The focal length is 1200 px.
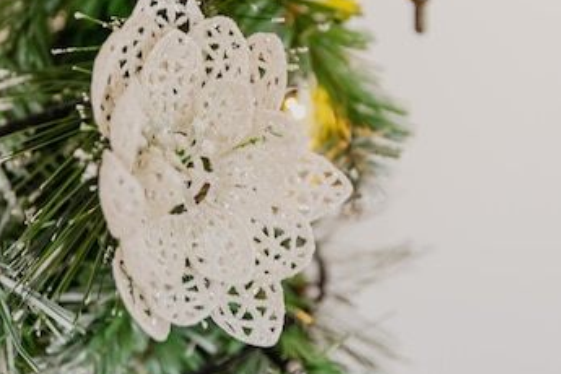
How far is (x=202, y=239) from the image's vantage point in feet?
1.42

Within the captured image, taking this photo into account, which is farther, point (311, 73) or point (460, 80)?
point (460, 80)

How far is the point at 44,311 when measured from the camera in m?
0.44

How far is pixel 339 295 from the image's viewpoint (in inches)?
24.0

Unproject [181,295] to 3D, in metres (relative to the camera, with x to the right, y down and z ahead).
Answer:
(-0.04, 0.04, 0.43)

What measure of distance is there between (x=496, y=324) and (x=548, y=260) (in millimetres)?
61

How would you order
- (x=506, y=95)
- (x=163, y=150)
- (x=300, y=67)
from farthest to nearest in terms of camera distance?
(x=506, y=95) → (x=300, y=67) → (x=163, y=150)

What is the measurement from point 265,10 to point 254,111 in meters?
0.08

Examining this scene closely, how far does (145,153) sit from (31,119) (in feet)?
0.27

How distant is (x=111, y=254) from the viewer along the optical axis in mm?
453

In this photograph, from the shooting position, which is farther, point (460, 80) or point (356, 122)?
point (460, 80)

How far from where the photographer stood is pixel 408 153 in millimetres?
865

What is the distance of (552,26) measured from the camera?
83 centimetres

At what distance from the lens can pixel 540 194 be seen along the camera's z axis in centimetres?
86

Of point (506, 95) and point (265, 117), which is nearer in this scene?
point (265, 117)

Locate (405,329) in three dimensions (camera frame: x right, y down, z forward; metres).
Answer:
(0.09, 0.11, 0.89)

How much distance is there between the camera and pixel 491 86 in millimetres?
854

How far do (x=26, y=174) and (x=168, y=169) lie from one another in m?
0.10

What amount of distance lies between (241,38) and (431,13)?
0.43 m

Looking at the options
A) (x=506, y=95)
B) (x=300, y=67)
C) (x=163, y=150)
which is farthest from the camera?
(x=506, y=95)

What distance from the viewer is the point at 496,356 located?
885 mm

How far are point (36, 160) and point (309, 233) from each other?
0.44 feet

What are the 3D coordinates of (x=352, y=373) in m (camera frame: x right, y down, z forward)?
(0.03, 0.09, 0.56)
